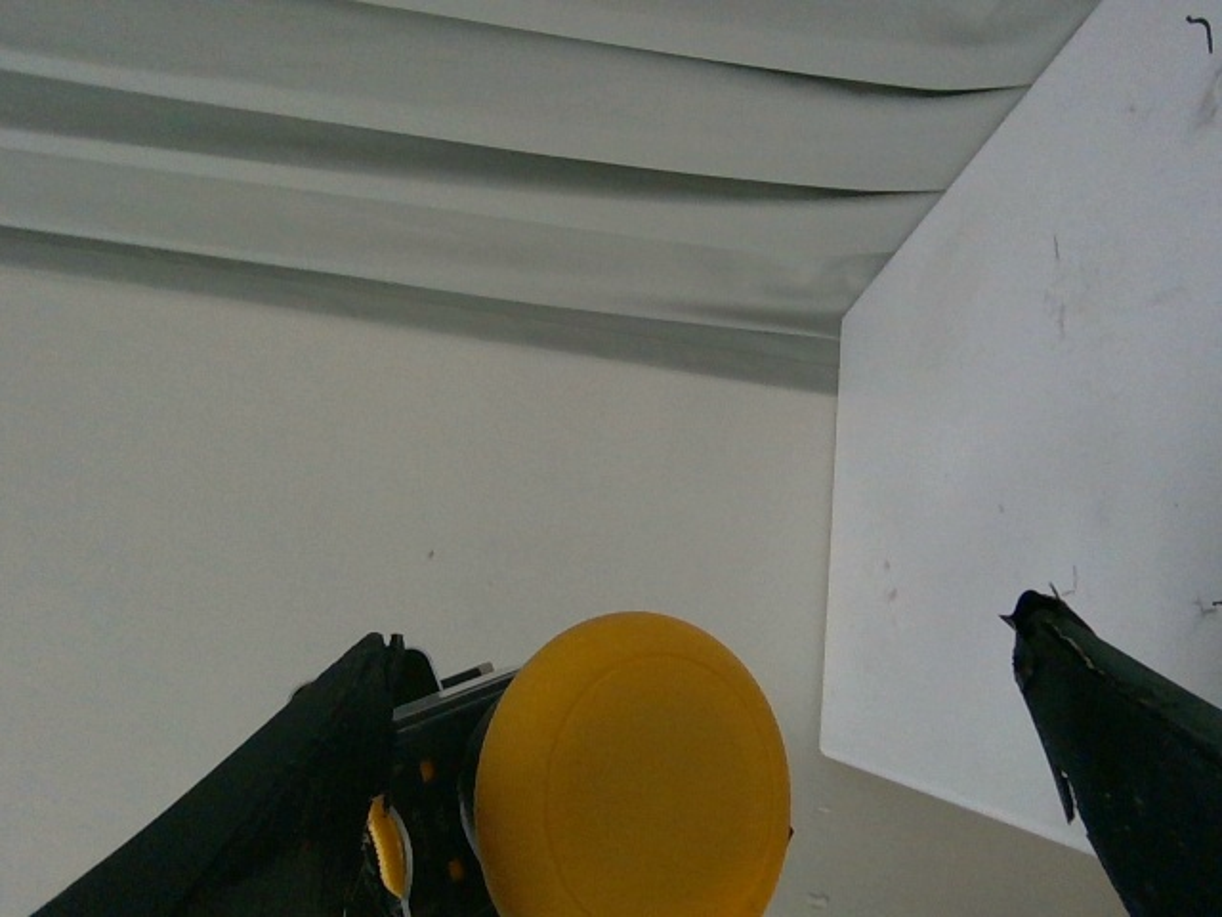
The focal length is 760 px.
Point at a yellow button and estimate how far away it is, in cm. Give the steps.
Location: (634, 774)
Endpoints: (480, 764), (785, 764)
Span in pixels = 785 - 480 = 305 px
Real span: about 3.5 cm
Distance = focal length * real span / span in pixels = 760 * 3.5 / 305 = 8.7 cm
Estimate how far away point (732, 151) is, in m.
0.59
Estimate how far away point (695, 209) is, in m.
0.67
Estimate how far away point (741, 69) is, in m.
0.51
